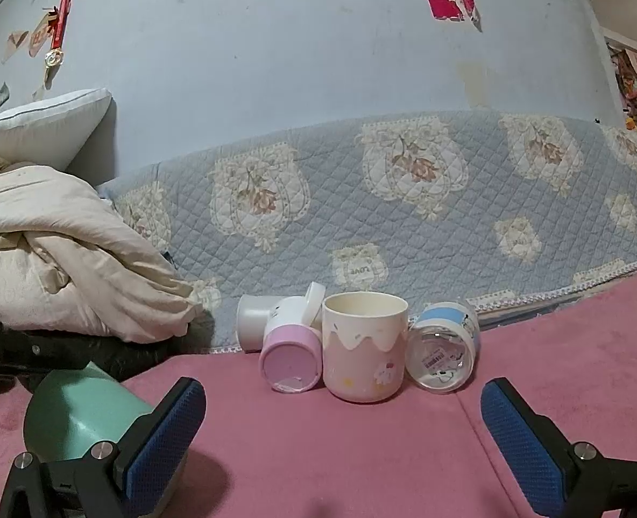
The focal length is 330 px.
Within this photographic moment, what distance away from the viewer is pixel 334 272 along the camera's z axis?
0.554 m

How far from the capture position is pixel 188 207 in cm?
62.2

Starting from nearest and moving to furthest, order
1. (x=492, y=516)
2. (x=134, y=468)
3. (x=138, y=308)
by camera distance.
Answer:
(x=134, y=468), (x=492, y=516), (x=138, y=308)

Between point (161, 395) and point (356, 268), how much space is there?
1.172 ft

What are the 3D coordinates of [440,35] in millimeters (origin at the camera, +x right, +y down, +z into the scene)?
(266, -523, 601)

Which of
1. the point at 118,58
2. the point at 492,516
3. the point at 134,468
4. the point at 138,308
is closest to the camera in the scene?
the point at 134,468

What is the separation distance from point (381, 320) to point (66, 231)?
431mm

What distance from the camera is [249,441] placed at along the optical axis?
24.7cm

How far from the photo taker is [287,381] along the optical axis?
322mm

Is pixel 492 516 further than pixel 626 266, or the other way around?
pixel 626 266

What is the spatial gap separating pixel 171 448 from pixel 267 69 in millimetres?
754

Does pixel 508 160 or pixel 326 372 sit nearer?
pixel 326 372

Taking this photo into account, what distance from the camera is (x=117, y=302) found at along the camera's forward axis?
0.388 meters

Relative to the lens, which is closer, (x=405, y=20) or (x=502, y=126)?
(x=502, y=126)

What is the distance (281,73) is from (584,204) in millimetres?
695

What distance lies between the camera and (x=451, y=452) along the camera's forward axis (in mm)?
206

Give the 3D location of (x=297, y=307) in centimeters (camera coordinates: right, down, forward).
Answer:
(-2.4, 5.5, 37.9)

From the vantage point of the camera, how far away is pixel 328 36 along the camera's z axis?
2.066 ft

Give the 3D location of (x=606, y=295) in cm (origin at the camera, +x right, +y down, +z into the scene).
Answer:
(46.9, 5.0, 38.9)

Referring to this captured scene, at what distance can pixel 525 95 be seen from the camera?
59.6 cm

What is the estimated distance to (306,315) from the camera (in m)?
0.349

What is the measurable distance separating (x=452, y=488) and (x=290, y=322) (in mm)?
231

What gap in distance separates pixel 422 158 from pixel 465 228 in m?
0.148
